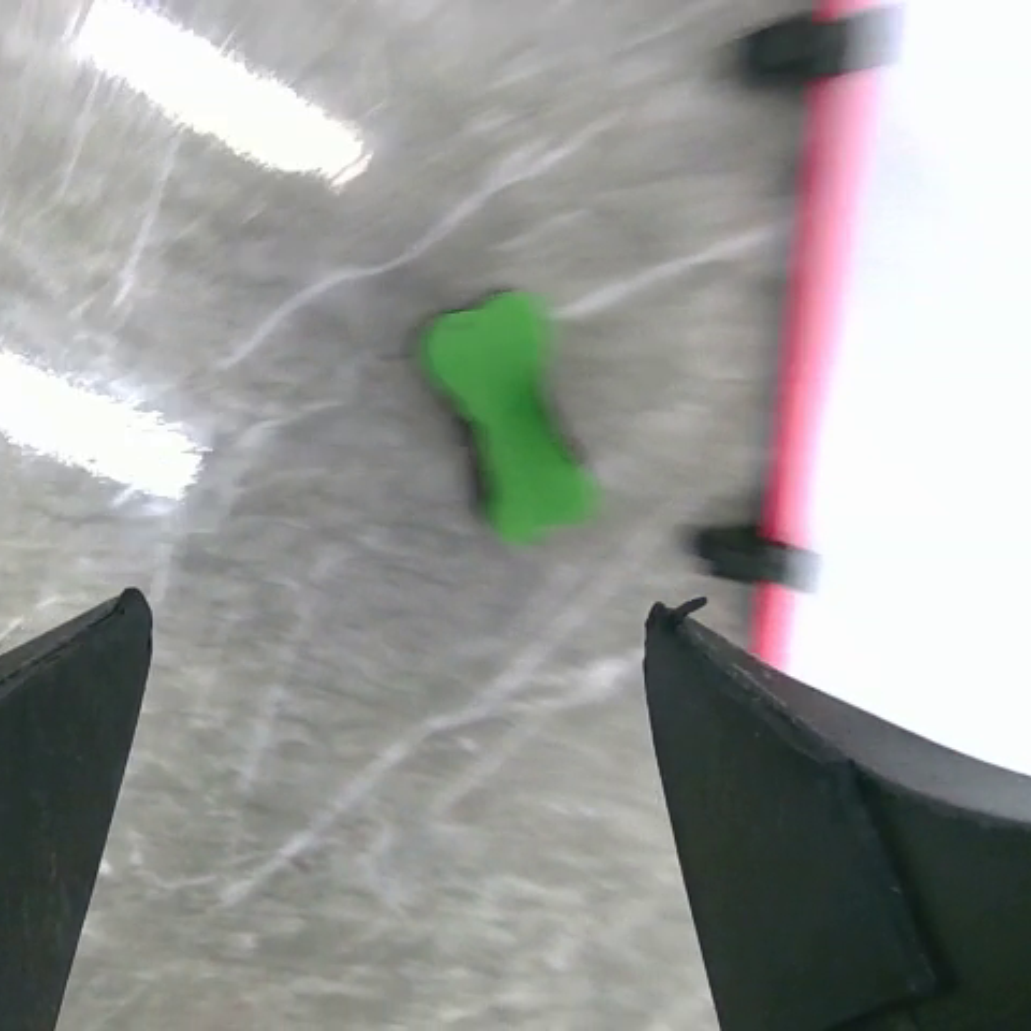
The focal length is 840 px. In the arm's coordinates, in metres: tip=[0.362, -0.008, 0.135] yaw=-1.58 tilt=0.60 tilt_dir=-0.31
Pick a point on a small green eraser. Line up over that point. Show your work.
Small green eraser: pixel (484, 355)
Going straight down, the gripper lands at: (337, 458)
Error right in the picture ≈ 0.041 m
Error up in the picture ≈ 0.034 m
Picture right, in the arm's axes = (cos(yaw), sin(yaw)) = (cos(-1.58), sin(-1.58)) = (-0.009, -1.000)
Picture up, in the arm's axes = (-sin(yaw), cos(yaw)) = (1.000, -0.009)
Move = error right * picture right + error up * picture up = 0.041 * (-0.009, -1.000) + 0.034 * (1.000, -0.009) = (0.034, -0.041) m
Target = tip + move = (0.362, -0.008) + (0.034, -0.041) = (0.396, -0.049) m
Length of the move = sqrt(0.034^2 + (-0.041)^2) = 0.053 m
Lined up already (within 0.02 m)? 0.053 >= 0.02, so no
